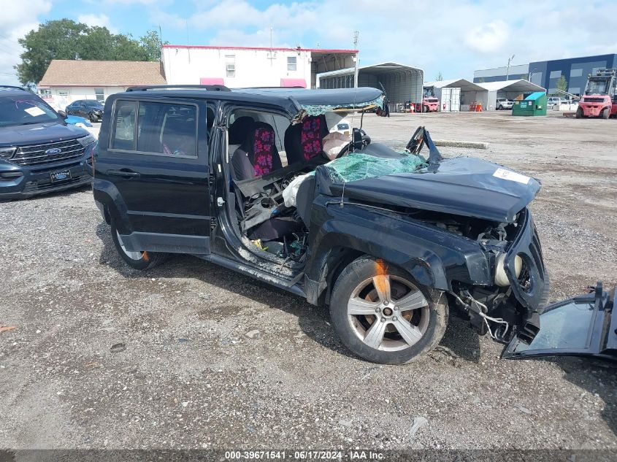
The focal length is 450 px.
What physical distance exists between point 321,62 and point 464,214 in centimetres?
4752

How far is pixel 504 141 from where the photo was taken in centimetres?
1888

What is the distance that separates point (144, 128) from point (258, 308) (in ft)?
6.90

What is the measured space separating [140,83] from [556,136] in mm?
43537

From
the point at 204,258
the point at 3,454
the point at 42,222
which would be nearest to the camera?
the point at 3,454

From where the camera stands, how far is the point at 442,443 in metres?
2.61

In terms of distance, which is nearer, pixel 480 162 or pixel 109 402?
pixel 109 402

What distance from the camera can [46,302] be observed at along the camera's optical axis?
4461 millimetres

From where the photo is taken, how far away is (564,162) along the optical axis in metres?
12.7

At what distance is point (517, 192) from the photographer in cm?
320

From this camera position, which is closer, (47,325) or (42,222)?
(47,325)

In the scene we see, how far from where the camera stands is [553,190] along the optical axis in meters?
8.99

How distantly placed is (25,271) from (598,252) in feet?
22.4

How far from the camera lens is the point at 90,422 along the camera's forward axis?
9.29 ft

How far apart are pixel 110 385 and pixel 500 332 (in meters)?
2.76

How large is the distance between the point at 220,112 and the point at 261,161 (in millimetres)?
808

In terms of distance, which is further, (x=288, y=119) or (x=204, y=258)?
(x=204, y=258)

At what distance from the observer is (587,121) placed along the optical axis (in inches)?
1252

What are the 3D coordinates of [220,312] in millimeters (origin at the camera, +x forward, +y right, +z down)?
(4188, -815, 761)

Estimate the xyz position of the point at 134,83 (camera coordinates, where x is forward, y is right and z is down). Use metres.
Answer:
(49.75, -19.20, -16.30)

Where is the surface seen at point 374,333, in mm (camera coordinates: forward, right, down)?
(3260, 481, 740)

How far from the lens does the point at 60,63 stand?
51844 mm

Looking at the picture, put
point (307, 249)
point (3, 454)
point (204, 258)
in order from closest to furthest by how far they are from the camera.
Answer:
point (3, 454), point (307, 249), point (204, 258)
